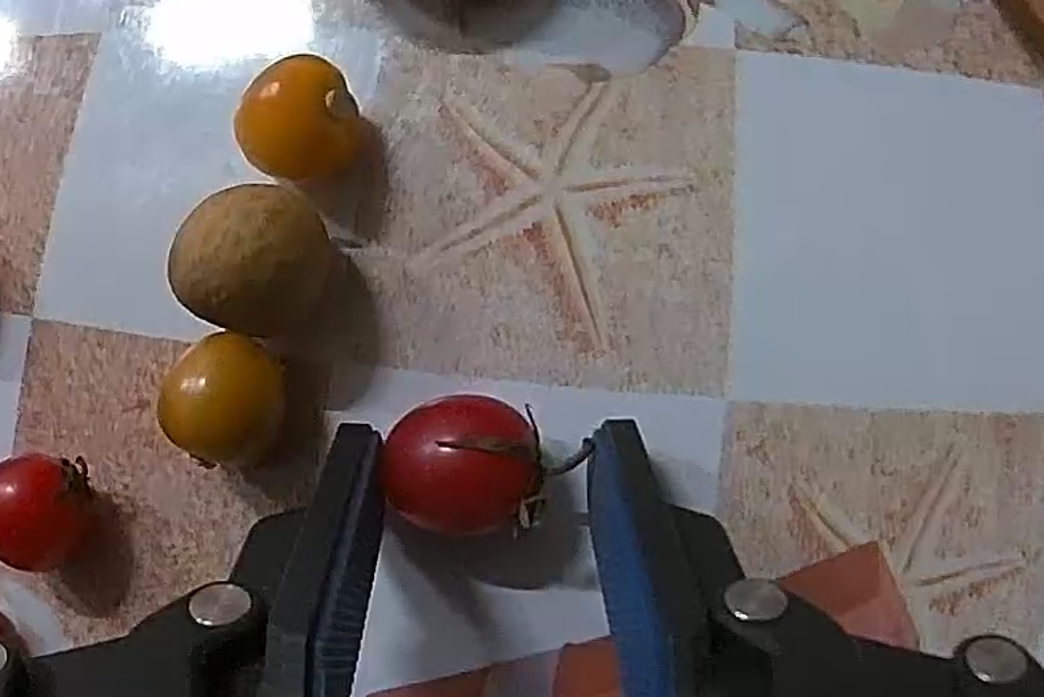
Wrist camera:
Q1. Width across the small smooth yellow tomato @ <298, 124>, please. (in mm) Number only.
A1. 21

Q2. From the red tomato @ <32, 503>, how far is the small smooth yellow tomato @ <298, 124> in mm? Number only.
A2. 79

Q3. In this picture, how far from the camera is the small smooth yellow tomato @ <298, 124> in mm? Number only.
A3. 131

